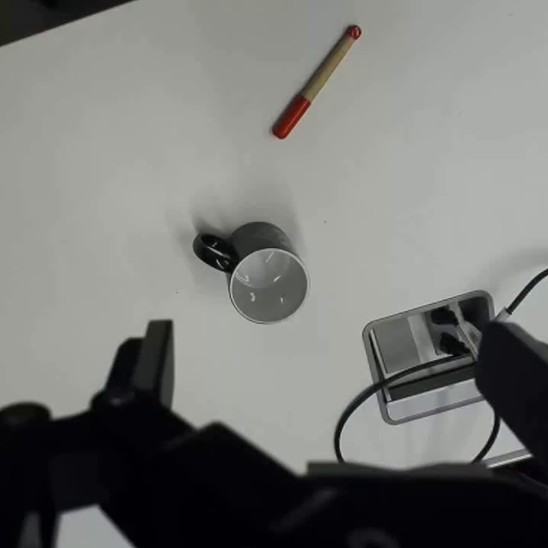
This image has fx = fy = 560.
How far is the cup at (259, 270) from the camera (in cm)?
63.2
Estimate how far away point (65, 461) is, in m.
0.108
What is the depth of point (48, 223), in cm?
63.6
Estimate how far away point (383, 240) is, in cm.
65.5
